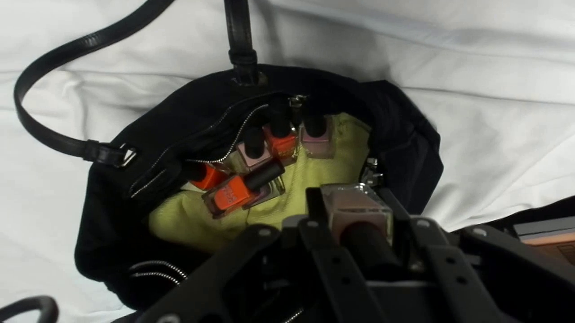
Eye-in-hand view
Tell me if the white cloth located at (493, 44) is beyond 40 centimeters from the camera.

No.

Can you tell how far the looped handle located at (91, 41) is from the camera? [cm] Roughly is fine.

It's 30 centimeters away.

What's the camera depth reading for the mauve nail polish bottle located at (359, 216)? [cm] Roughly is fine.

Looks like 14 centimeters.

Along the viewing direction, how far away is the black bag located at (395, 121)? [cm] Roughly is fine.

Looks like 23 centimeters.

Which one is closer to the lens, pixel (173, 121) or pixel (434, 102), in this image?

Pixel (173, 121) is nearer.

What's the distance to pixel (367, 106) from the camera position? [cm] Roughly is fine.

Pixel (367, 106) sits about 22 centimeters away.

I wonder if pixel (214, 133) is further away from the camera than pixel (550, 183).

No.

